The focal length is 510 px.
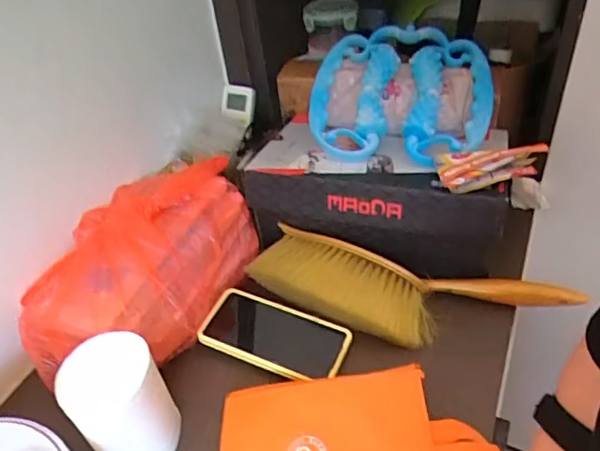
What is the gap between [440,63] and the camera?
27.20 inches

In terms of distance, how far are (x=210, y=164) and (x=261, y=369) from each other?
26.9cm

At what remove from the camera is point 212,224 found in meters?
0.629

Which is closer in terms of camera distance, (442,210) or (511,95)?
(442,210)

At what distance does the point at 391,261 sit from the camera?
62.8 cm

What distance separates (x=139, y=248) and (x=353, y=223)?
0.251 m

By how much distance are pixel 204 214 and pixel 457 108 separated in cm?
36.2

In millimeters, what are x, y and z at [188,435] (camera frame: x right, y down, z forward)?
(-122, 229, 561)

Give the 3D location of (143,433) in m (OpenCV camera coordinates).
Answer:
(-0.146, 0.193, 0.479)

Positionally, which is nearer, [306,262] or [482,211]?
[482,211]

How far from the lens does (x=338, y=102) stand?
2.332 feet

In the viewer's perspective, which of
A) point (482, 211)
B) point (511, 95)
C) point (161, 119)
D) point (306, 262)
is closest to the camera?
point (482, 211)

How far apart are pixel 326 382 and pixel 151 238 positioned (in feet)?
0.797

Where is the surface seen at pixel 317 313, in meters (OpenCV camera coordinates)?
(0.022, 0.106, 0.623)

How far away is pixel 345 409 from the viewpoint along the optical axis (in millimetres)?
499

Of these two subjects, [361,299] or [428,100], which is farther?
[428,100]

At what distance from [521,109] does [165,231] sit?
51.8 cm

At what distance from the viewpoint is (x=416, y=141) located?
635 mm

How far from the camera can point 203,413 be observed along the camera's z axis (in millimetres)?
571

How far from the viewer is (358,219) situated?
0.621 m

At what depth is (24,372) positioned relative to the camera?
59.3 centimetres

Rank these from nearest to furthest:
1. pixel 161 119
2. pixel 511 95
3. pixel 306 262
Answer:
pixel 306 262
pixel 511 95
pixel 161 119

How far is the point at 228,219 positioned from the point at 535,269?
0.444m
